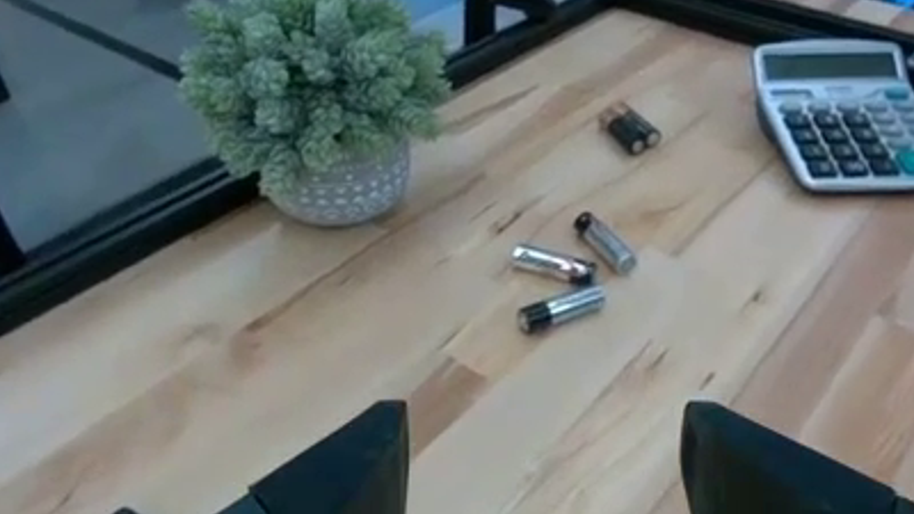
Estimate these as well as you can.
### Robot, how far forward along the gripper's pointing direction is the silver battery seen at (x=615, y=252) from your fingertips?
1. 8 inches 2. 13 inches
2

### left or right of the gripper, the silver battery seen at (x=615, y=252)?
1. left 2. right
2

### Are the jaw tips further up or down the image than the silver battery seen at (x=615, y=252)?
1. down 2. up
1

